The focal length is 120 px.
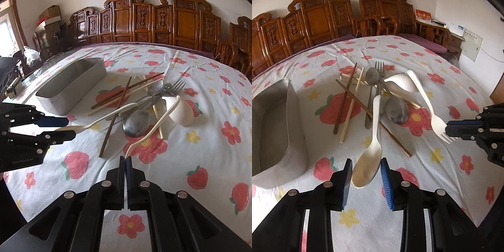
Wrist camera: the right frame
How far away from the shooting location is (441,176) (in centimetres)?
14.4

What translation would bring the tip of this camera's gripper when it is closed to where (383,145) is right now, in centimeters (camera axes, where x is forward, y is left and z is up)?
(4.0, -2.0, 1.3)

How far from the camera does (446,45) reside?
908 millimetres

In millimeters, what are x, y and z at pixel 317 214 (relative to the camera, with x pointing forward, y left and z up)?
(45, 31, -47)

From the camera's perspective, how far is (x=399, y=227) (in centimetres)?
10.4

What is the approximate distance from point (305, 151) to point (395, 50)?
1.451ft

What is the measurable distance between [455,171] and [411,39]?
112.1cm

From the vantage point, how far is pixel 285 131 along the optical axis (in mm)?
173

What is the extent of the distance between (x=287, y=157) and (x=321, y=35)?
1224 mm

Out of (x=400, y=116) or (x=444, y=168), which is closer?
(x=444, y=168)

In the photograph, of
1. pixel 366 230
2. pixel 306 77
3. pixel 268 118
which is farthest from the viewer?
pixel 306 77

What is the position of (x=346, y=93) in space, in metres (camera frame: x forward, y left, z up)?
(0.223, 0.061, 0.065)

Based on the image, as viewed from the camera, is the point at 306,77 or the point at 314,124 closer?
the point at 314,124

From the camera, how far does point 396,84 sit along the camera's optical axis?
233 millimetres

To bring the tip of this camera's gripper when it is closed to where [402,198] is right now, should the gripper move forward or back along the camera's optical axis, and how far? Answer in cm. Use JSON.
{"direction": "back", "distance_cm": 6.2}

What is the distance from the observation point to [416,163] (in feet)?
0.507

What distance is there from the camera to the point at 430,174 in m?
0.146

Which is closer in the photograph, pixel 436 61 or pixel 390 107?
pixel 390 107

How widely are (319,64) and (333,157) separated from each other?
1.086ft

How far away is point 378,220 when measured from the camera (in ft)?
0.359

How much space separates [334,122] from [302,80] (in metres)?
0.203

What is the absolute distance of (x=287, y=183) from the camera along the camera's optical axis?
12.2cm

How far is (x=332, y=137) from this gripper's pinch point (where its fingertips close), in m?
0.076

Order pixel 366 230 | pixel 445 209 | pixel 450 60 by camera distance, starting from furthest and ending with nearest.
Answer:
pixel 450 60
pixel 366 230
pixel 445 209

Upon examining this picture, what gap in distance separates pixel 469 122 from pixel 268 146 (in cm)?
32.2

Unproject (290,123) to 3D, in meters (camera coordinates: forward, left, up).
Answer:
(0.128, 0.115, 0.005)

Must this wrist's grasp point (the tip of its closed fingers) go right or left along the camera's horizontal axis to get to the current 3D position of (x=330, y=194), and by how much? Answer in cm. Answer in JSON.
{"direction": "left", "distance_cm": 1.9}
